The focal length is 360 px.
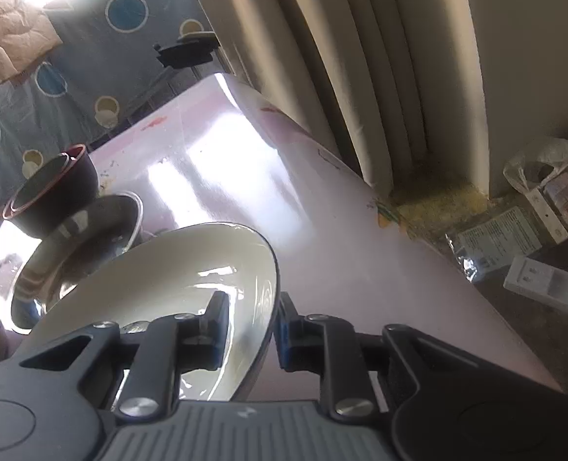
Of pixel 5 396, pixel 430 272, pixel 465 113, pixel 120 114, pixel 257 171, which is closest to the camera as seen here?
pixel 5 396

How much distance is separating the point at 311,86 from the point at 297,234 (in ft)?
2.203

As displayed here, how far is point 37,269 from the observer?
0.380 m

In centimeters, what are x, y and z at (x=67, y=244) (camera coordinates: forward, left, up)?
(40.8, 27.5, -2.0)

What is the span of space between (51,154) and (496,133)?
2181mm

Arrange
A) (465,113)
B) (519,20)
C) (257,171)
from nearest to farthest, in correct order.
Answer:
(257,171) < (519,20) < (465,113)

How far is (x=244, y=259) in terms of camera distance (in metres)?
0.178

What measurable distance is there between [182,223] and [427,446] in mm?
347

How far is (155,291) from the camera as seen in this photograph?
8.16 inches

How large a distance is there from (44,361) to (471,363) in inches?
3.82

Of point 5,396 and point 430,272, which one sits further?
point 430,272

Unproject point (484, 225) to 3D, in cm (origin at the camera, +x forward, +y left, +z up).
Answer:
(82.6, -50.7, 0.8)

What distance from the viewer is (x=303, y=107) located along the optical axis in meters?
0.877

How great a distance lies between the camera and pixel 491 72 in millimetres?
646

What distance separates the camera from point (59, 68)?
154.9 centimetres

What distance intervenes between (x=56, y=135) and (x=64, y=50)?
1.675 ft

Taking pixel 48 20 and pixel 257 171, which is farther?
pixel 48 20

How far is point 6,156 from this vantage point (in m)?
1.716

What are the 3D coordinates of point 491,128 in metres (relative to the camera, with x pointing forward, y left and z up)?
(0.738, -0.494, 0.233)

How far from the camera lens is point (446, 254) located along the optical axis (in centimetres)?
81.8

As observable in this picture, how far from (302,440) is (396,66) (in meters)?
0.982

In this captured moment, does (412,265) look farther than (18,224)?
No

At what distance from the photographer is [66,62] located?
1543mm
